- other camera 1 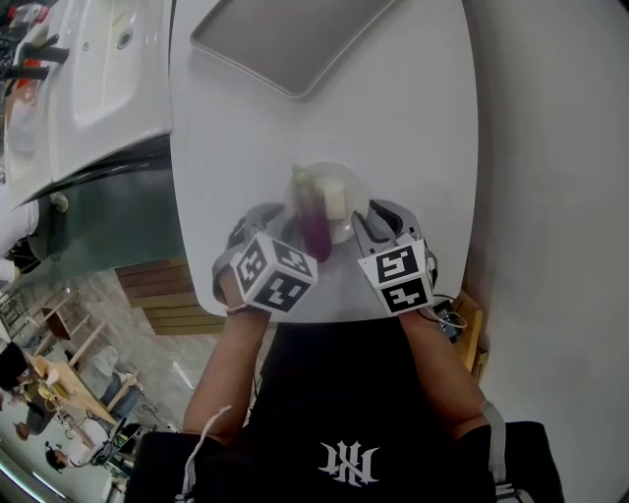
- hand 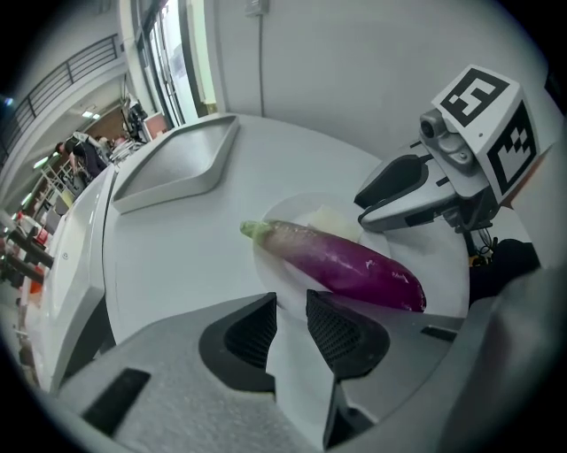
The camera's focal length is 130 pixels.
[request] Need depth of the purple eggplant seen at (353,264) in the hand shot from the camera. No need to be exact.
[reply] 10 cm
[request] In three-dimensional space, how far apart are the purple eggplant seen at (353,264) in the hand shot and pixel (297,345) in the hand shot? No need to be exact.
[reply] 9 cm
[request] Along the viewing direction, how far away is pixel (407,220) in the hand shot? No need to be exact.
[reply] 10 cm
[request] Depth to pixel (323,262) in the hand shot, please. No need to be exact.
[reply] 10 cm
